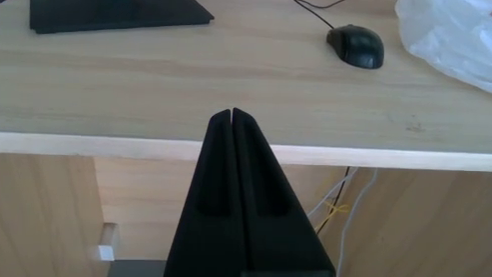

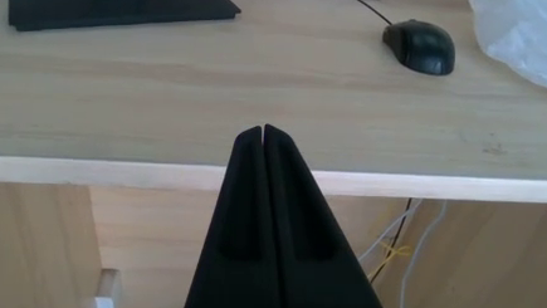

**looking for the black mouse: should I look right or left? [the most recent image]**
right

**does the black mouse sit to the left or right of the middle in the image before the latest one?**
right

